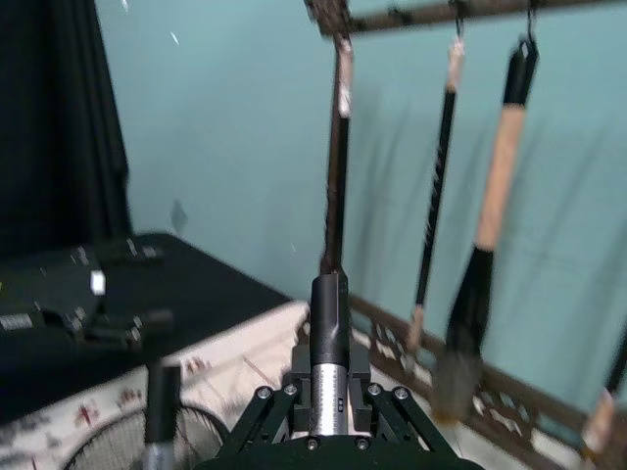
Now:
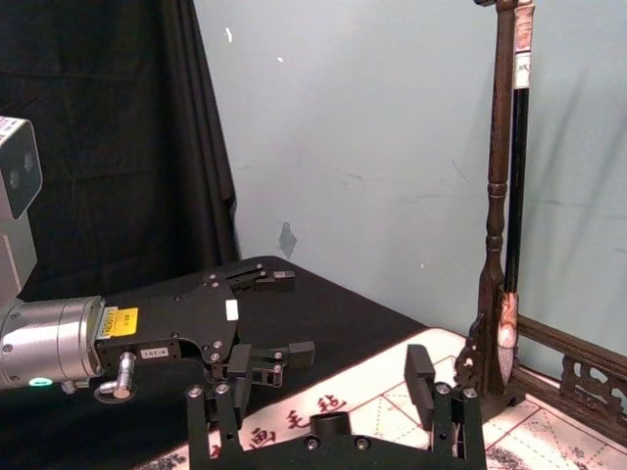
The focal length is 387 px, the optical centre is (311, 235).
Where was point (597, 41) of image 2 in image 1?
[417, 80]
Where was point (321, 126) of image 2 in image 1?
[212, 111]
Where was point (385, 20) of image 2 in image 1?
[270, 23]
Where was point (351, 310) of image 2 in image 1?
[230, 285]
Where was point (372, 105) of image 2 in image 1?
[257, 99]
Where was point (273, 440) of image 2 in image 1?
[139, 397]
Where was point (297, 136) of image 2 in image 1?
[190, 117]
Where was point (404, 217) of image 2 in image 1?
[279, 204]
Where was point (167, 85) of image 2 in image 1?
[51, 42]
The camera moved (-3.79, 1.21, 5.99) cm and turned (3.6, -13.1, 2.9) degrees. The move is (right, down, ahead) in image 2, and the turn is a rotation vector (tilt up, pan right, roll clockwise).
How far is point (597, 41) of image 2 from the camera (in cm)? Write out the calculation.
In image 1: (417, 80)
Lens distortion: small
Without the rotation = (417, 80) rotated by (-3.6, 13.1, -2.9) degrees = (508, 87)
Disparity in x = 508 - 597 = -89 px
Pixels from centre = 508 - 311 = 197 px
Depth = (focal length * move right - pixels from centre * move ahead) / disparity = (387 * (-3.79) - 197 * 5.99) / (-89) = (-1466.73 - 1180.03) / (-89) = -2646.76 / (-89) = 29.7 cm
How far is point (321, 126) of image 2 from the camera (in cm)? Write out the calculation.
In image 1: (212, 111)
Lens distortion: small
Without the rotation = (212, 111) rotated by (-3.6, 13.1, -2.9) degrees = (298, 144)
Disparity in x = 298 - 321 = -23 px
Pixels from centre = 298 - 311 = -13 px
Depth = (focal length * move right - pixels from centre * move ahead) / disparity = (387 * (-3.79) - (-13) * 5.99) / (-23) = (-1466.73 - (-77.87)) / (-23) = -1388.86 / (-23) = 60.4 cm
